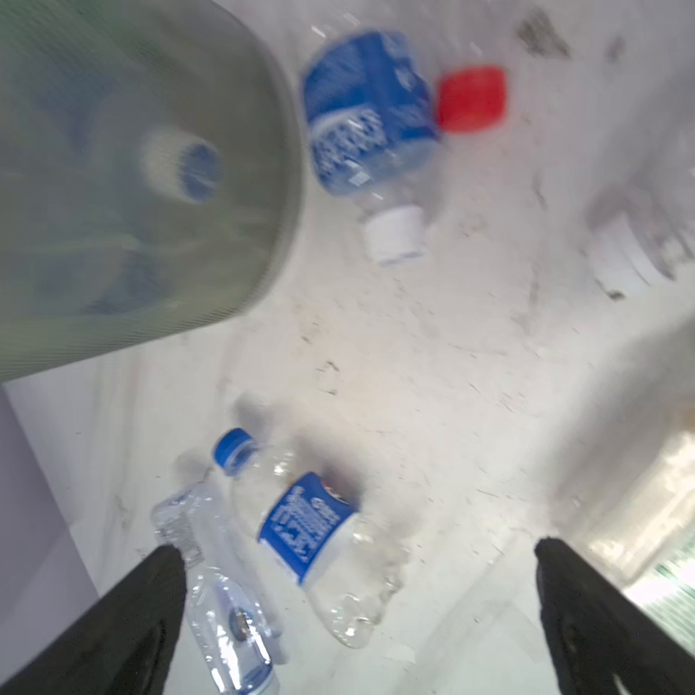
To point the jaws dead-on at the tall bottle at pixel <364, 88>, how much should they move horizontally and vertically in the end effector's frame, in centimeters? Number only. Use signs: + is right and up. [0.2, 10.3]
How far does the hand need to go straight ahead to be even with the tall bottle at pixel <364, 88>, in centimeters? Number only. 13.5
